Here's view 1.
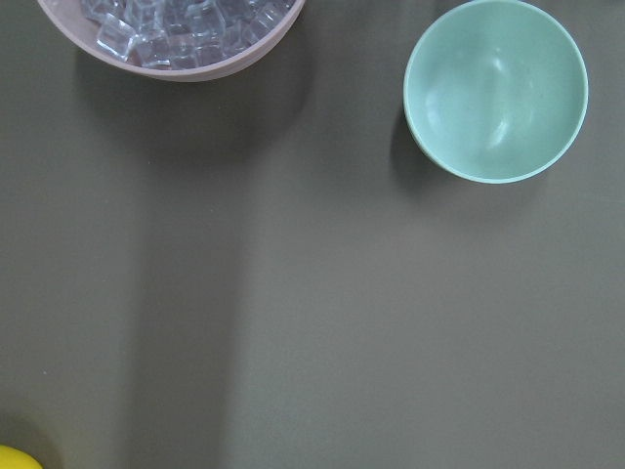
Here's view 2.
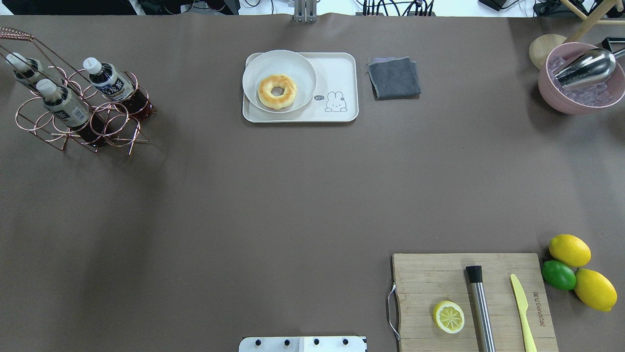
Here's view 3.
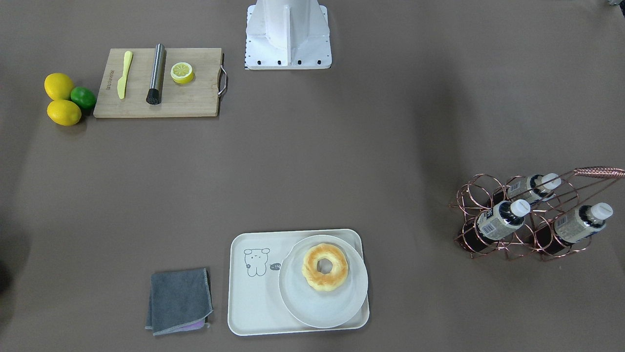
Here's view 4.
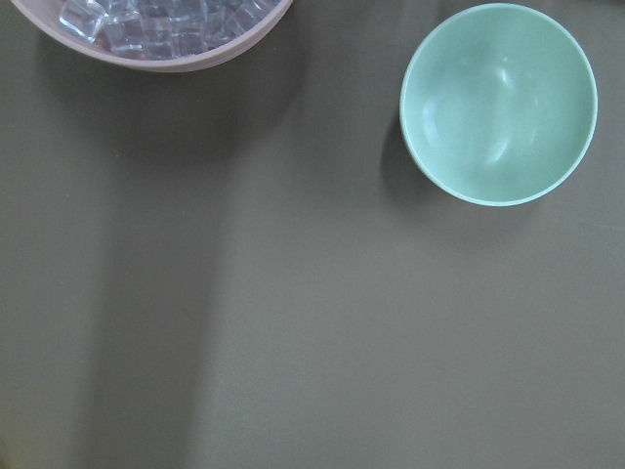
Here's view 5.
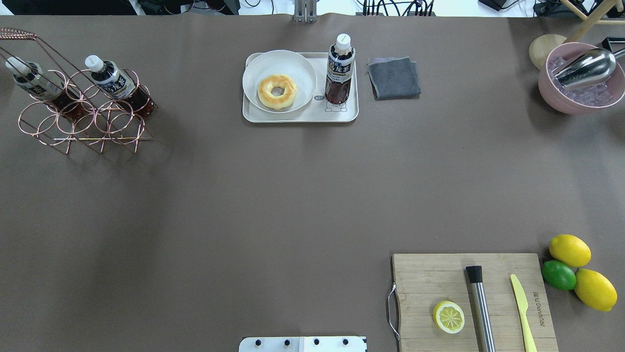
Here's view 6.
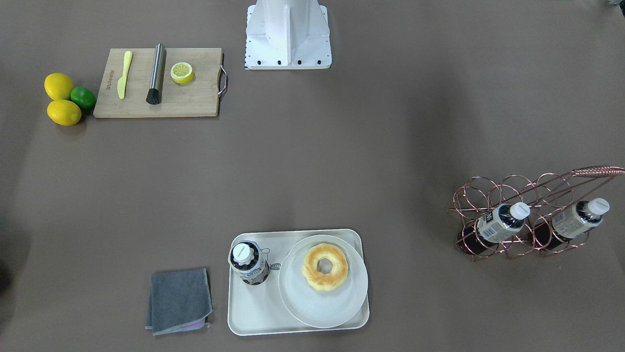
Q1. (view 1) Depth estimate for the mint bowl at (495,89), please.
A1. 37.9 centimetres

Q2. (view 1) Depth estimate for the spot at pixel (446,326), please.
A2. 39.2 centimetres

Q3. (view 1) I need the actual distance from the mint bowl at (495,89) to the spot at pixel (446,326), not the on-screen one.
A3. 20.6 centimetres

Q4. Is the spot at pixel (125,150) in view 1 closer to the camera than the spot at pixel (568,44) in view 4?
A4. no

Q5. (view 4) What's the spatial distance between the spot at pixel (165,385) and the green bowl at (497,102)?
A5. 34.6 centimetres

